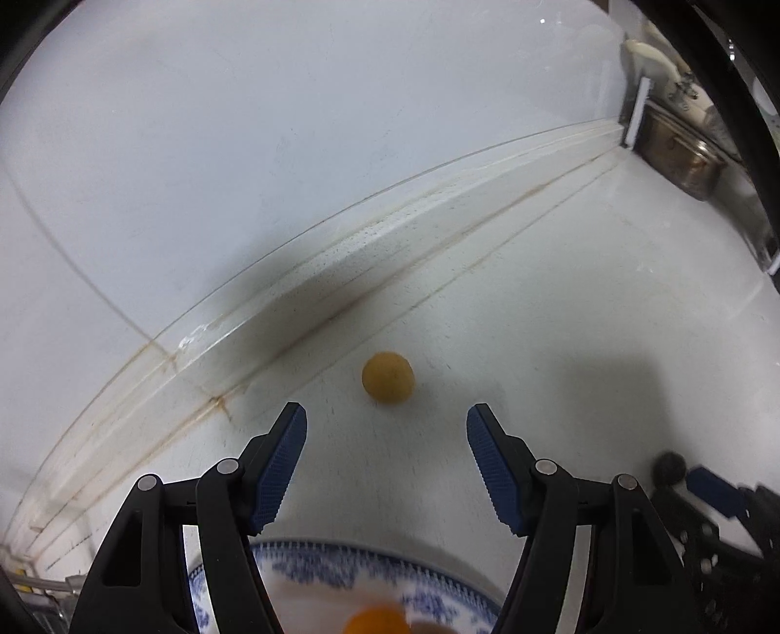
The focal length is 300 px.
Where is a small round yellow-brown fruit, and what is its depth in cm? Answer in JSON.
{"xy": [388, 377], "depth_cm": 15.2}
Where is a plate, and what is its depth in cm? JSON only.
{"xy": [291, 566], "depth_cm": 11.2}
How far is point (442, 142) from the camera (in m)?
0.169
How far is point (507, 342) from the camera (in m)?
0.180
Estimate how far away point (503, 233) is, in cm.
22.9
